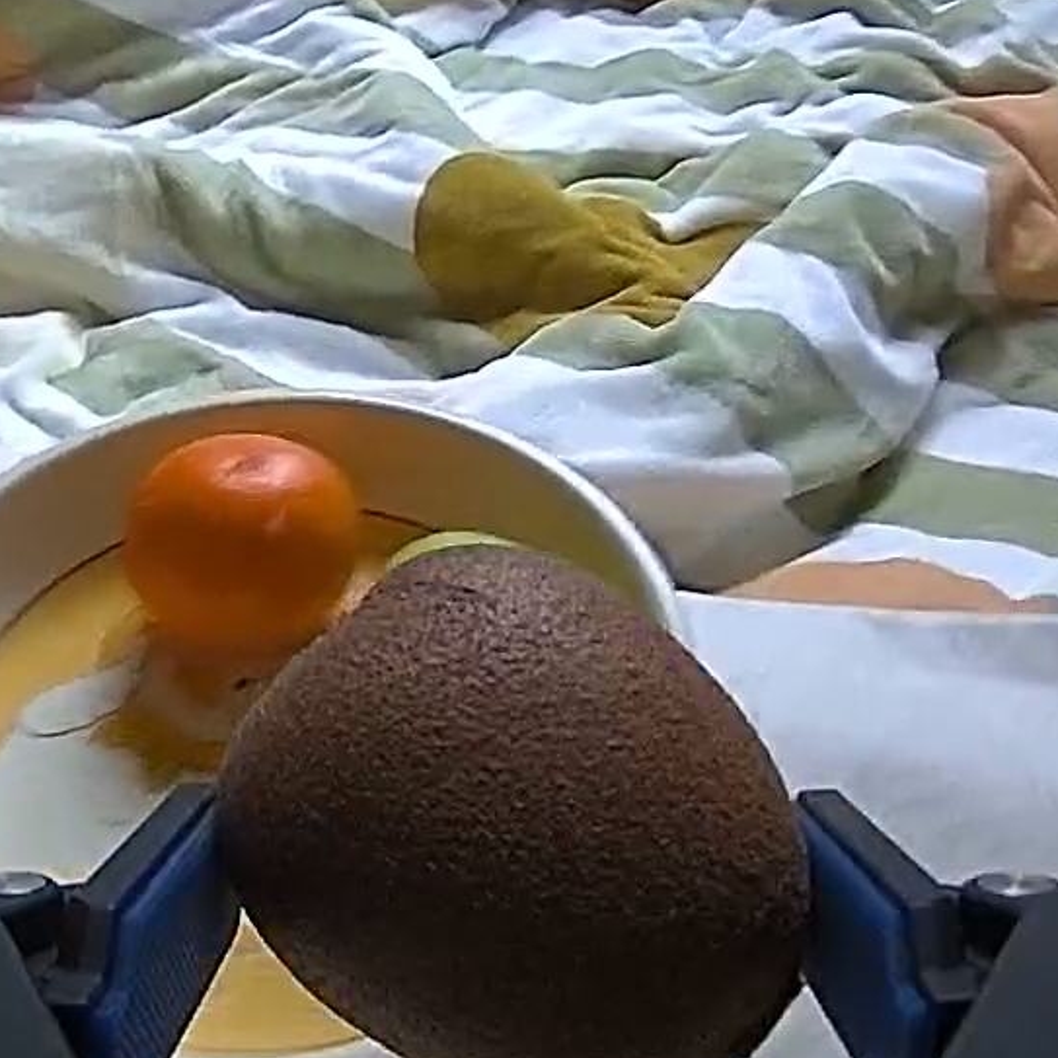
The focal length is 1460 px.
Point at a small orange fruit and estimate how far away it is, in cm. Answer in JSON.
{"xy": [246, 527], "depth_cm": 32.8}
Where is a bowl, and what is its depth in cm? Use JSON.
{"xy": [419, 464], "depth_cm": 37.5}
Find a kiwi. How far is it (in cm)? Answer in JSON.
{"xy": [505, 825], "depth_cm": 10.9}
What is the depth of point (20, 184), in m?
0.781
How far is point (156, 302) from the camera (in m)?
0.762
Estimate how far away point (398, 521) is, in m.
0.378
